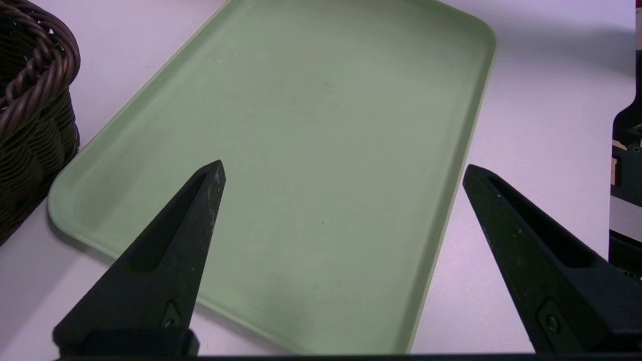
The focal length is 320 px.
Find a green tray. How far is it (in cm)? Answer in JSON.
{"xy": [317, 92], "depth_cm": 30.2}
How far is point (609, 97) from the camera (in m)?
0.35
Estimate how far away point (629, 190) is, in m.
0.42
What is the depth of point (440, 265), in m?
0.25
